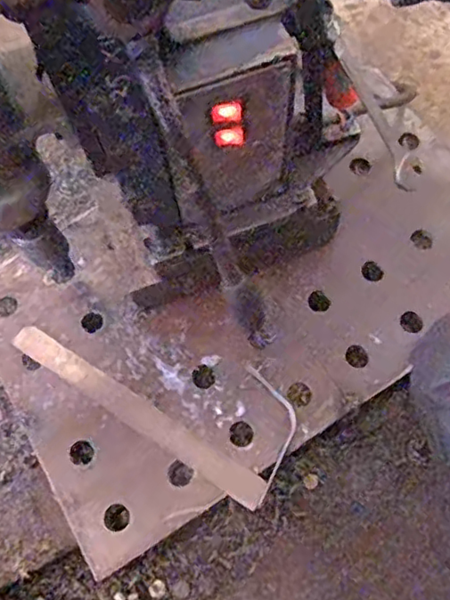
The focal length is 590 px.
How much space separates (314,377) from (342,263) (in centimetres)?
14.0

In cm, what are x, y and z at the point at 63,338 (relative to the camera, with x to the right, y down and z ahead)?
(-18.5, 4.4, 68.4)

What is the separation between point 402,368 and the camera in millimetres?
655

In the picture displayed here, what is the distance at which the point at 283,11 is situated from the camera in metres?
0.408

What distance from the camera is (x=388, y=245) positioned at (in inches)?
27.93

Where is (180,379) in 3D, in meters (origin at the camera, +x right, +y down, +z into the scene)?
(-0.049, 0.086, 0.651)

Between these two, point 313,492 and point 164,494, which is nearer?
point 164,494

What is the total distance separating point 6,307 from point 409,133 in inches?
21.59

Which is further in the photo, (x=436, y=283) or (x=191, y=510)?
(x=436, y=283)

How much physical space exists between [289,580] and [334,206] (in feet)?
1.362

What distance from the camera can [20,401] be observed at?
657 millimetres

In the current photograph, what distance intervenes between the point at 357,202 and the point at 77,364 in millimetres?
382

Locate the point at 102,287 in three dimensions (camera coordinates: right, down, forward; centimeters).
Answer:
(-14.4, -1.4, 69.5)

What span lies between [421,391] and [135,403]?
0.310 m

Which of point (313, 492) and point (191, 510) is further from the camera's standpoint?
point (313, 492)

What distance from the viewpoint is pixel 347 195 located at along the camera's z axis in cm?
72.0

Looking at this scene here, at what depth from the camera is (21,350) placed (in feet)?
2.185

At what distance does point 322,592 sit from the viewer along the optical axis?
66.9cm

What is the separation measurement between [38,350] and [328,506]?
375mm

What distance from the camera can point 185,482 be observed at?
0.615m

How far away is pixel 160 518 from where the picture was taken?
1.994 ft
